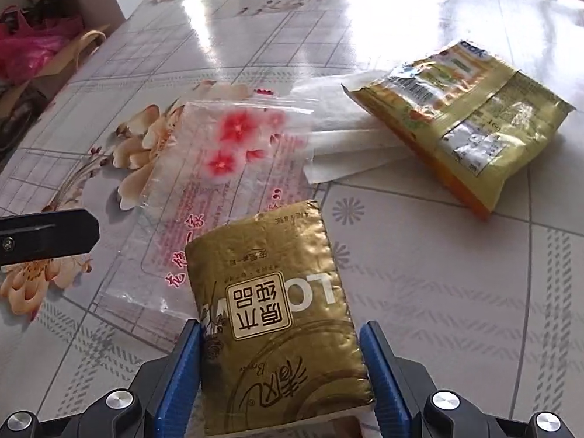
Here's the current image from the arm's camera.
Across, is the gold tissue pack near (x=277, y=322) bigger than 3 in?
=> no
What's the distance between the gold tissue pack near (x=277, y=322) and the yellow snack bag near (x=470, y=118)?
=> approximately 125 mm
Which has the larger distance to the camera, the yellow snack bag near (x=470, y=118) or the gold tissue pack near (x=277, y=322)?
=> the yellow snack bag
